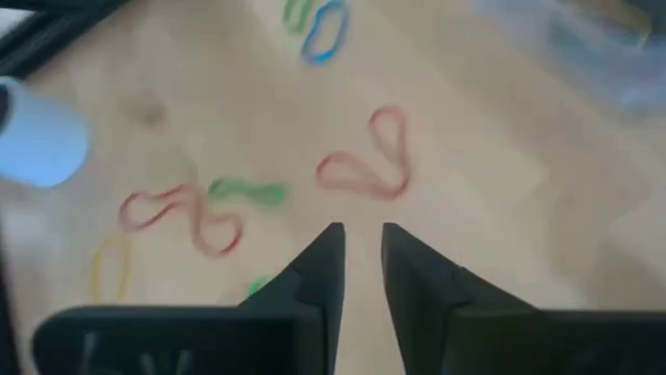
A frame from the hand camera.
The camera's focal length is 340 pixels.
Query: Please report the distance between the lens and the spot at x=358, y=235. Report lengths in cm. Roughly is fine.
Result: The spot at x=358, y=235 lies at roughly 27cm from the camera.
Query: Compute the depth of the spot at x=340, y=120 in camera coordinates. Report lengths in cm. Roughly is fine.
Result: The depth at the spot at x=340, y=120 is 30cm.
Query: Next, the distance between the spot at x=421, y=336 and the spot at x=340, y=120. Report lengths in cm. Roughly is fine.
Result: Measured point to point, the spot at x=421, y=336 and the spot at x=340, y=120 are 25cm apart.
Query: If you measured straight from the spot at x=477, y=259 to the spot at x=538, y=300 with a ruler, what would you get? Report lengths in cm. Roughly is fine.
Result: A string stretched from the spot at x=477, y=259 to the spot at x=538, y=300 would measure 4cm.
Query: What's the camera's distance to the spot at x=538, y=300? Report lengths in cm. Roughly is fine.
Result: The z-distance from the camera to the spot at x=538, y=300 is 22cm.
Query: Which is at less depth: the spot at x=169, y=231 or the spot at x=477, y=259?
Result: Of the spot at x=169, y=231 and the spot at x=477, y=259, the lower depth value goes to the spot at x=477, y=259.
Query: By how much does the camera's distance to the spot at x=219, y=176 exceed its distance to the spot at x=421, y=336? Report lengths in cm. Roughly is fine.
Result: From the viewpoint, the spot at x=219, y=176 is farther than the spot at x=421, y=336 by approximately 24cm.
